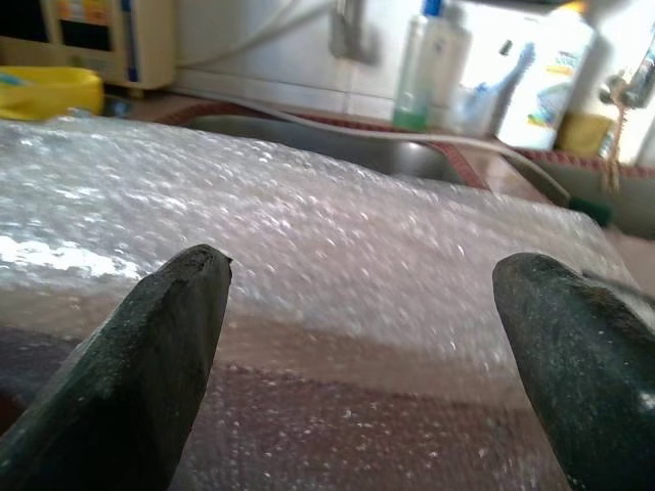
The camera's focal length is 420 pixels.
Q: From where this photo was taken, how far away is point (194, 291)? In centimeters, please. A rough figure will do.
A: 8cm
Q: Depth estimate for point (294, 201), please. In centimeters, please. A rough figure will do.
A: 28cm
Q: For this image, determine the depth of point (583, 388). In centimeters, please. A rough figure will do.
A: 7cm
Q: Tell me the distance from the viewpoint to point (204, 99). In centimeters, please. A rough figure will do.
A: 69cm
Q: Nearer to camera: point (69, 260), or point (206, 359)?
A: Point (206, 359)
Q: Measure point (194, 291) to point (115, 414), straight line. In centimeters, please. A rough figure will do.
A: 3cm
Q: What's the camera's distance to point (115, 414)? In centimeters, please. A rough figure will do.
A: 5cm
